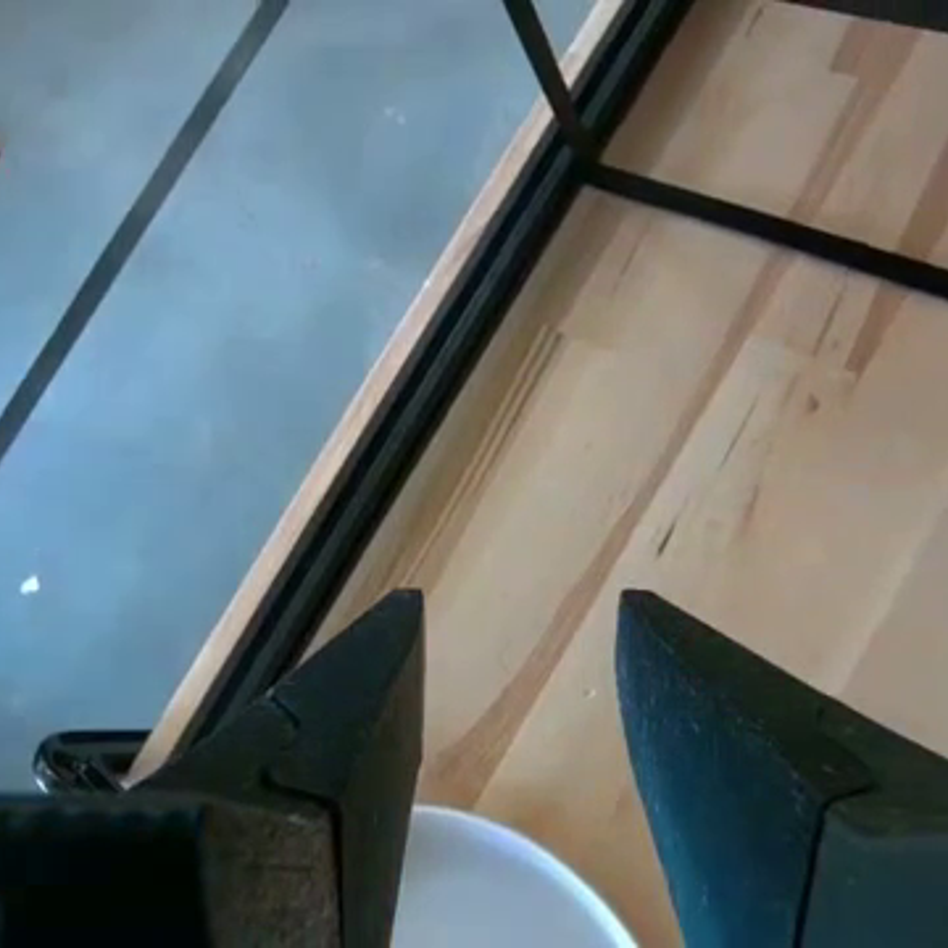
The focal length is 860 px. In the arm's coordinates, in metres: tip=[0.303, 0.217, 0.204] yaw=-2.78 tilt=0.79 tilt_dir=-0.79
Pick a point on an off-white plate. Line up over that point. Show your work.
Off-white plate: pixel (491, 896)
Spot straight below the gripper: (724, 735)
Offset right in the image ≈ -0.086 m
Offset up in the image ≈ -0.053 m
Image right, in the arm's axes = (cos(yaw), sin(yaw)) = (cos(-2.78), sin(-2.78)) = (-0.935, -0.354)
Image up, in the arm's axes = (-sin(yaw), cos(yaw)) = (0.354, -0.935)
Move = offset right · image right + offset up · image up = -0.086 · (-0.935, -0.354) + (-0.053) · (0.354, -0.935) = (0.062, 0.080) m
Goal = tip + move = (0.303, 0.217) + (0.062, 0.080) = (0.365, 0.297) m
Length of the move = √(0.062² + 0.080²) = 0.101 m
Already lined up (within 0.02 m)? 0.101 ≥ 0.02, so no
